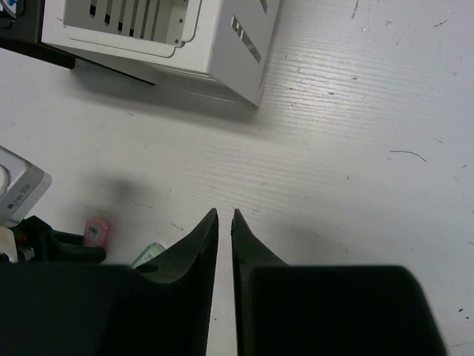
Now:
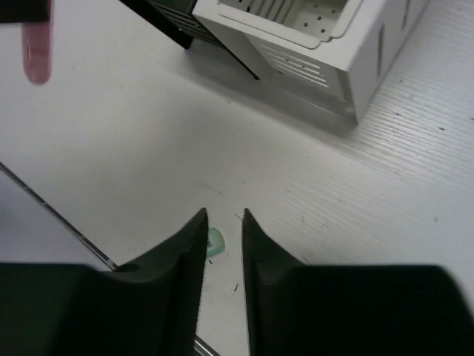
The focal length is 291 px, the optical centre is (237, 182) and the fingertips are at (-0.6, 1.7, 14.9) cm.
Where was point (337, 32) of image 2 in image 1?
[186, 35]
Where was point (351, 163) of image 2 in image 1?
[263, 145]
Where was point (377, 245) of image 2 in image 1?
[306, 215]
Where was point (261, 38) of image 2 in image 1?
[117, 56]
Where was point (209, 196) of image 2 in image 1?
[141, 213]
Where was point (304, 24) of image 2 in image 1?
[179, 21]
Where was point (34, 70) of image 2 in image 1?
out of view
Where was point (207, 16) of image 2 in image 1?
[57, 42]
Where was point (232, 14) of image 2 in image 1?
[83, 35]
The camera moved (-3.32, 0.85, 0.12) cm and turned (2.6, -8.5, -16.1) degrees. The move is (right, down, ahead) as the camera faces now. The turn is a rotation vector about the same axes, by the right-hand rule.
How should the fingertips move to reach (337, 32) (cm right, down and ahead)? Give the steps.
Same point in image 1: (186, 35)
Lens distortion: small
With the camera's turn undone = (186, 35) rotated by (-2.6, 8.5, 16.1) degrees = (269, 50)
Shift in x = 269 - 337 = -68 px
Pixels from centre = 269 - 237 = 32 px
Depth = (focal length × move right - pixels from centre × move ahead) / shift = (291 × (-3.32) - 32 × 0.12) / (-68) = (-966.12 - 3.84) / (-68) = -969.96 / (-68) = 14.3 cm
Right of the camera ≈ 5.0 cm
Down from the camera ≈ -7.5 cm
Offset = (right, down, depth) - fingertips = (5.0, -7.5, 14.3) - (-0.6, 1.7, 14.9) = (5.6, -9.2, -0.6) cm
Between the fingers? no
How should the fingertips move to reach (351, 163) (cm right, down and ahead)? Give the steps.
Same point in image 1: (263, 145)
Lens distortion: small
With the camera's turn undone = (263, 145) rotated by (-2.6, 8.5, 16.1) degrees = (314, 172)
Shift in x = 314 - 351 = -37 px
Pixels from centre = 314 - 237 = 77 px
Depth = (focal length × move right - pixels from centre × move ahead) / shift = (291 × (-3.32) - 77 × 0.12) / (-37) = (-966.12 - 9.24) / (-37) = -975.36 / (-37) = 26.4 cm
Right of the camera = (x - centre x) × depth / focal length = (351 - 237) × 26.4 / 291 = 10.3 cm
Down from the camera = (y - centre y) × depth / focal length = (163 - 182) × 26.4 / 291 = -1.7 cm
Offset = (right, down, depth) - fingertips = (10.3, -1.7, 26.4) - (-0.6, 1.7, 14.9) = (10.9, -3.4, 11.5) cm
Between the fingers? no
